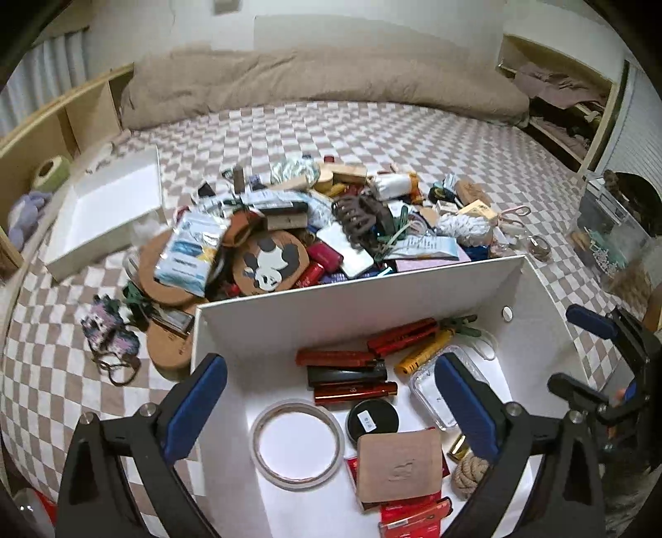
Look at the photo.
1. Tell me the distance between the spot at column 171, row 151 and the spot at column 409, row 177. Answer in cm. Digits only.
62.8
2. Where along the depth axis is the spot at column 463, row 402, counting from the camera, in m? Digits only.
0.080
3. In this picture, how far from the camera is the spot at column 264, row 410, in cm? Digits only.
21.9
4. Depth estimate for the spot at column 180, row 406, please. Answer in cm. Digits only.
7.0
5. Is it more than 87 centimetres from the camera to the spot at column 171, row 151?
no
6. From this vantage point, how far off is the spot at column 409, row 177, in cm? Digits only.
41.3
